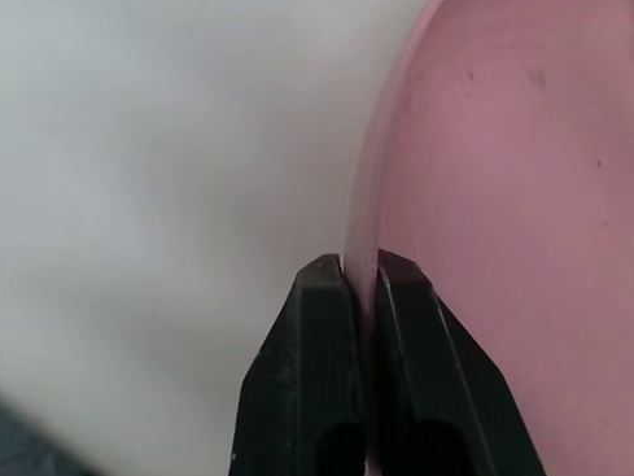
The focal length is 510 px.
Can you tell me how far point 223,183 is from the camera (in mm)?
142

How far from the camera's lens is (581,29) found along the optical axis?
0.15 m

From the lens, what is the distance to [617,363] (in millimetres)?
149

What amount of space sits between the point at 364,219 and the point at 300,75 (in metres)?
0.07

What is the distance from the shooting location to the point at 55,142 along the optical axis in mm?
130

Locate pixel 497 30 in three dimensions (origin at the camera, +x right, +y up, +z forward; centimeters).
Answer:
(4.7, 5.4, 13.1)

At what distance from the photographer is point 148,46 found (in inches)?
5.30

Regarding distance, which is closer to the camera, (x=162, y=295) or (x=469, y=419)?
(x=469, y=419)

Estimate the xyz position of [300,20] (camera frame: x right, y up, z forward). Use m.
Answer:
(-0.005, 0.062, 0.144)

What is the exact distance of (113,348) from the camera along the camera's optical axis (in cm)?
13.5

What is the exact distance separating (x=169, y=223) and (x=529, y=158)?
0.10m

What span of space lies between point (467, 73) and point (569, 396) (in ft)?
0.29

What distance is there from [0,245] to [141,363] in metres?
0.05

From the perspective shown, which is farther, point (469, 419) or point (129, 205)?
point (129, 205)

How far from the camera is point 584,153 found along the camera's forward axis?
15.2 centimetres

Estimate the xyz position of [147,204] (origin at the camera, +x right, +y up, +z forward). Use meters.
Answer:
(-0.046, 0.009, 0.137)

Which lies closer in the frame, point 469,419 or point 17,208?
point 469,419

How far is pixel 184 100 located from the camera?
0.454ft

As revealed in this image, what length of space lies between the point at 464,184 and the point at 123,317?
0.10 metres

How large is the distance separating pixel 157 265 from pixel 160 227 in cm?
1.0

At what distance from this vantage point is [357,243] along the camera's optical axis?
8.4 centimetres
